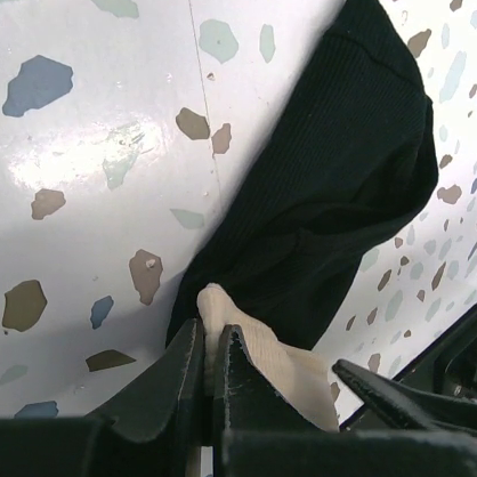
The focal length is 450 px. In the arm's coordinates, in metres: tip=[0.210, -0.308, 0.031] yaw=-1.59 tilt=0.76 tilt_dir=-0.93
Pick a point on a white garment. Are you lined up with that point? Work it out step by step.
White garment: at (294, 371)
Where the gripper would land, going straight down: (183, 308)
Offset right in the picture ≈ 0.031 m
Offset up in the picture ≈ -0.024 m
Picture right, in the arm's axes = (cos(yaw), sin(yaw)) = (cos(-1.59), sin(-1.59)) = (-0.019, -1.000)
Picture up, in the arm's axes = (-sin(yaw), cos(yaw)) = (1.000, -0.019)
Move = offset right · picture right + offset up · picture up = 0.031 · (-0.019, -1.000) + (-0.024) · (1.000, -0.019) = (-0.025, -0.031) m
New position = tip + move = (0.210, -0.308) + (-0.025, -0.031) = (0.185, -0.339) m
Distance to move = √((-0.025)² + (-0.031)²) = 0.040 m
Lined up (within 0.02 m)? 0.040 ≥ 0.02, so no
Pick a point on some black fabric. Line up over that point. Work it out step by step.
Black fabric: at (342, 174)
Where the gripper would land, going straight down: (183, 308)
Offset right in the picture ≈ 0.076 m
Offset up in the picture ≈ 0.041 m
Picture right, in the arm's axes = (cos(yaw), sin(yaw)) = (cos(-1.59), sin(-1.59)) = (-0.019, -1.000)
Picture up, in the arm's axes = (-sin(yaw), cos(yaw)) = (1.000, -0.019)
Move = offset right · picture right + offset up · picture up = 0.076 · (-0.019, -1.000) + 0.041 · (1.000, -0.019) = (0.040, -0.077) m
New position = tip + move = (0.210, -0.308) + (0.040, -0.077) = (0.250, -0.385) m
Distance to move = √(0.040² + (-0.077)²) = 0.087 m
Already lined up (within 0.02 m)? 0.087 ≥ 0.02, so no
